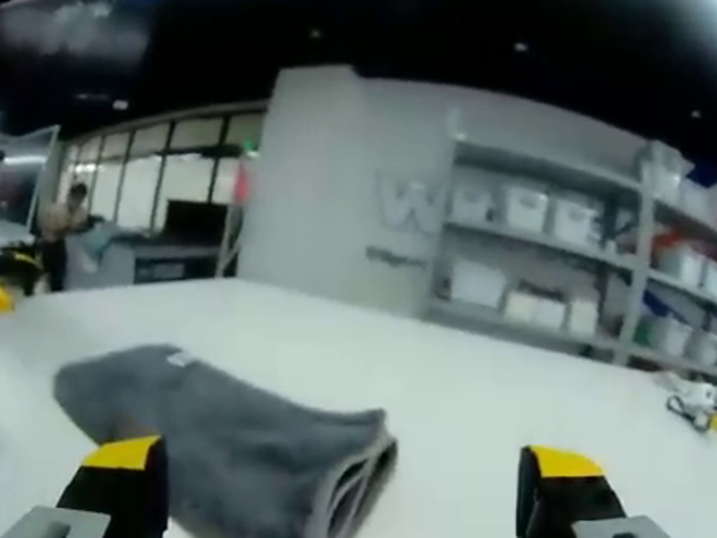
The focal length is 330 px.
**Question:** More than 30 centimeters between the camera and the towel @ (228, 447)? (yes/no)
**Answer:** No

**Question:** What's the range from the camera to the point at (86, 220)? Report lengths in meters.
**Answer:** I'd estimate 2.091 meters.

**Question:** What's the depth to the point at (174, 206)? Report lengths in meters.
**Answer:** The depth is 3.557 meters.

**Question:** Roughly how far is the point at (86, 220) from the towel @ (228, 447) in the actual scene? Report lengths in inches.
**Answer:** Approximately 114.5 inches.

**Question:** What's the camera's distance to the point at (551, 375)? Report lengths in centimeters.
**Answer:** The point at (551, 375) sits about 66.4 centimeters away.

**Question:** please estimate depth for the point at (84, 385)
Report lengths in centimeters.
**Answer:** 22.8 centimeters, roughly.

